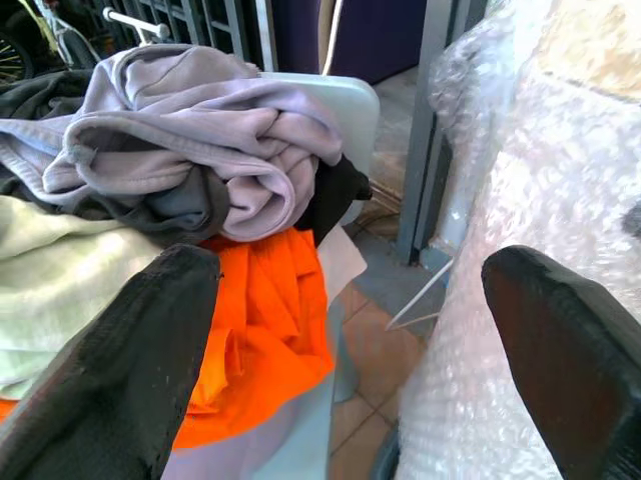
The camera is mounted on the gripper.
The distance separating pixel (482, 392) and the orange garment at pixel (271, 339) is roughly 124 millimetres.
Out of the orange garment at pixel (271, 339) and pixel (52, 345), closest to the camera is pixel (52, 345).
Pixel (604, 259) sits 142 millimetres from the camera.
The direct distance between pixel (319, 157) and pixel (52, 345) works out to 209 millimetres.
